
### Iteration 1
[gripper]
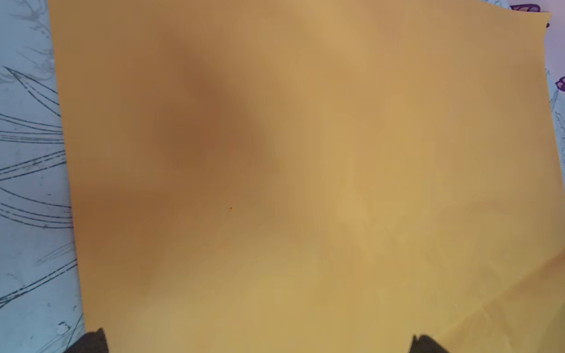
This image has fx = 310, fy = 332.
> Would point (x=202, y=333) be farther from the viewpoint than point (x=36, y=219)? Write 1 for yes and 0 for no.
1
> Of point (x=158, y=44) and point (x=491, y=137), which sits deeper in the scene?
Point (x=491, y=137)
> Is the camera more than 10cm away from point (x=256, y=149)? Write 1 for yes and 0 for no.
1
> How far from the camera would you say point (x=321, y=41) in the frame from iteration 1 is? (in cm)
22.1cm

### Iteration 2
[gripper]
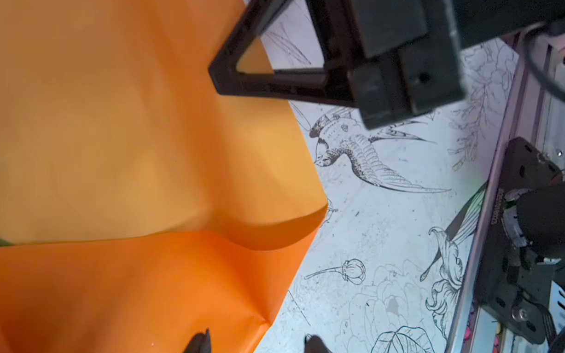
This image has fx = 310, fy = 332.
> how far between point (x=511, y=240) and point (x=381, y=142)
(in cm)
15.3cm
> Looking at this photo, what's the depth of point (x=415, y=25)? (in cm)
8.4cm
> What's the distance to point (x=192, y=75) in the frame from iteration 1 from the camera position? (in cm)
16.5cm
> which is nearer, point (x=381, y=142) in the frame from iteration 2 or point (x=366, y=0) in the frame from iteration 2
Point (x=366, y=0) in the frame from iteration 2
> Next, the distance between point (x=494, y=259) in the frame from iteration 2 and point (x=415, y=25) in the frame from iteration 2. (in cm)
29.6cm
